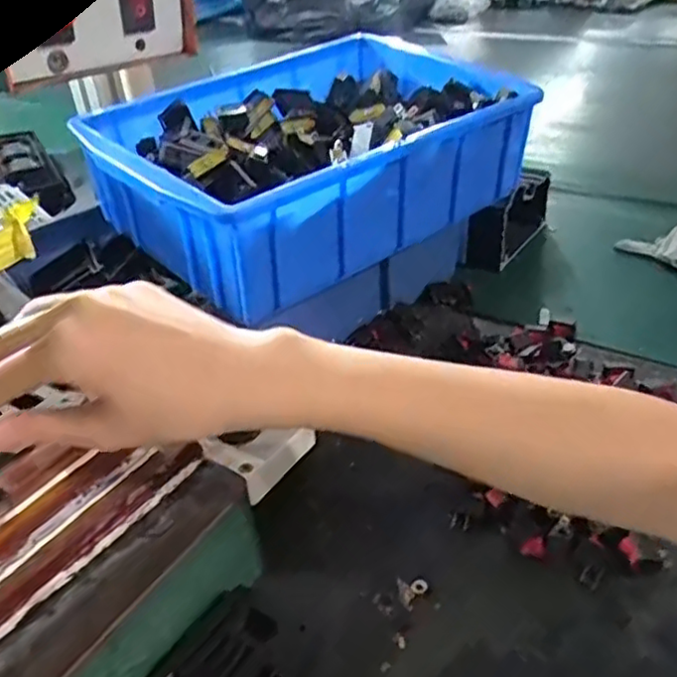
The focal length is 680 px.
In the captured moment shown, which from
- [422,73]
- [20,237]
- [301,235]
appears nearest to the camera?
[20,237]

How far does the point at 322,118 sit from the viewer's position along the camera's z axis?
0.58 m

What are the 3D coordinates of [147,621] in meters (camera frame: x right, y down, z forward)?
(-0.089, 0.132, 0.317)

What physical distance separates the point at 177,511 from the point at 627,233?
1.731 ft

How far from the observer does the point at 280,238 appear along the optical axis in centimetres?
40.5

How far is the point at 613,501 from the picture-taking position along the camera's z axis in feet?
1.02

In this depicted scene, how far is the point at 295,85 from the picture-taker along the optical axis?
1.876 ft

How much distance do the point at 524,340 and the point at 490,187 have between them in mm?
123

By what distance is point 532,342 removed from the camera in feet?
1.76

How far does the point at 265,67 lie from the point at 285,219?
0.719 ft

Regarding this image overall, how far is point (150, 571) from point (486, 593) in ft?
0.58

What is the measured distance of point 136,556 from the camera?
1.085ft

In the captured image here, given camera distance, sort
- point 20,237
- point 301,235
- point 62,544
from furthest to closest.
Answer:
point 301,235 > point 62,544 > point 20,237

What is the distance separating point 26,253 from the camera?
28.2 centimetres

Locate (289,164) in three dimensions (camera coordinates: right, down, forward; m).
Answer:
(-0.037, -0.131, 0.514)

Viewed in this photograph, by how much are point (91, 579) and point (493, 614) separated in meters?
0.20

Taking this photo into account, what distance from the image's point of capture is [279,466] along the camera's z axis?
0.40 metres

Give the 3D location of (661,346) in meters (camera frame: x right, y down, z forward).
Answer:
(0.252, 0.007, 0.532)

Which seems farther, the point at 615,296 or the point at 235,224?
the point at 615,296

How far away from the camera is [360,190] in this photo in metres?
0.43

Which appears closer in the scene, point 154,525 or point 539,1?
point 154,525

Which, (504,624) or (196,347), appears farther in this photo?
(504,624)

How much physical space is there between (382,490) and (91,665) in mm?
197
